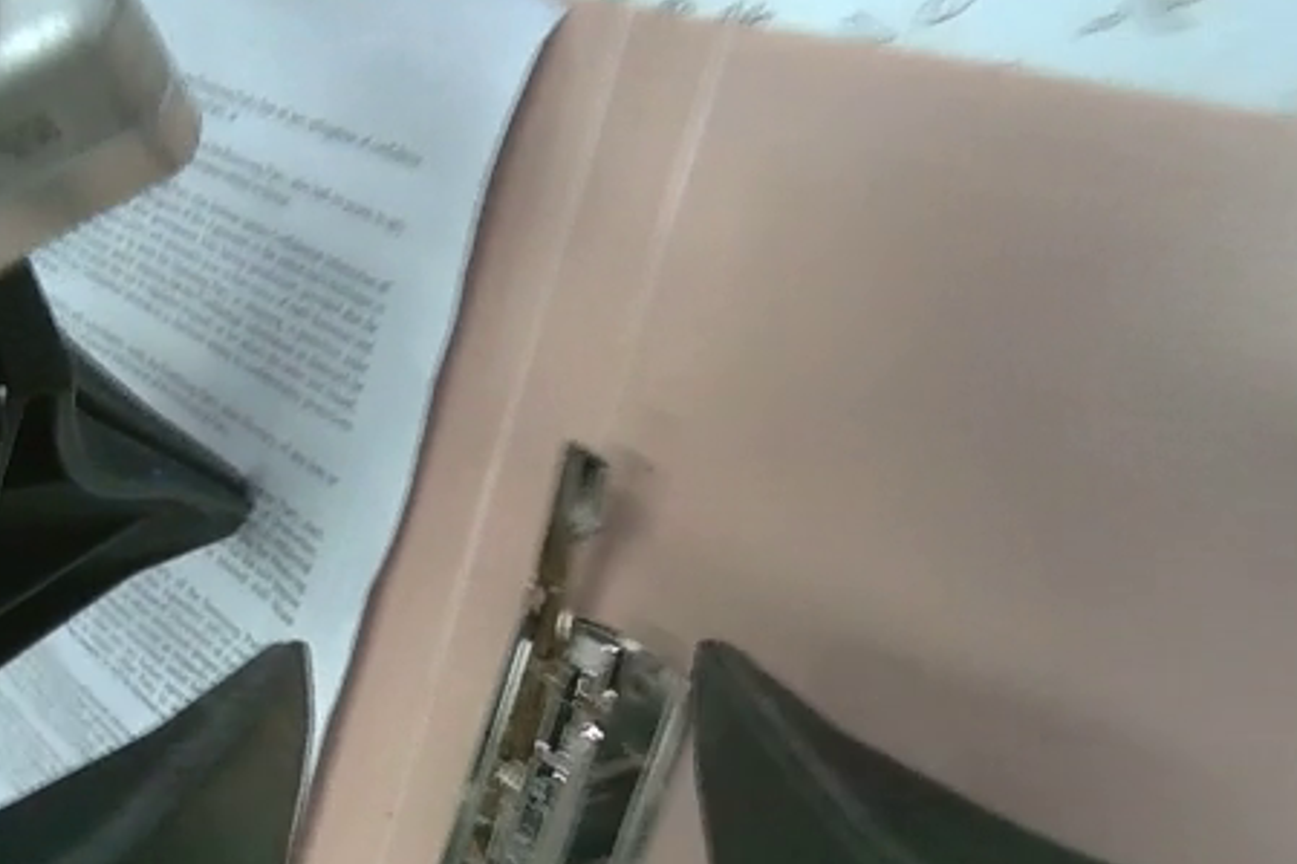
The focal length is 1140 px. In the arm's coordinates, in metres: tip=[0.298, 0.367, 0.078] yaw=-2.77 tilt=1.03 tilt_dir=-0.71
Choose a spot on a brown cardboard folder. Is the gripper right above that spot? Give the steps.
Brown cardboard folder: at (1006, 394)
Going straight down, the gripper lands at: (716, 632)
Gap right in the image ≈ 0.047 m
Gap up in the image ≈ 0.038 m
Image right, in the arm's axes = (cos(yaw), sin(yaw)) = (cos(-2.77), sin(-2.77)) = (-0.932, -0.363)
Image up, in the arm's axes = (-sin(yaw), cos(yaw)) = (0.363, -0.932)
Move = gap right × image right + gap up × image up = 0.047 × (-0.932, -0.363) + 0.038 × (0.363, -0.932) = (-0.030, -0.052) m
Target = tip + move = (0.298, 0.367) + (-0.030, -0.052) = (0.268, 0.315) m
Length of the move = √((-0.030)² + (-0.052)²) = 0.060 m
Lined up (within 0.02 m)? 0.060 ≥ 0.02, so no
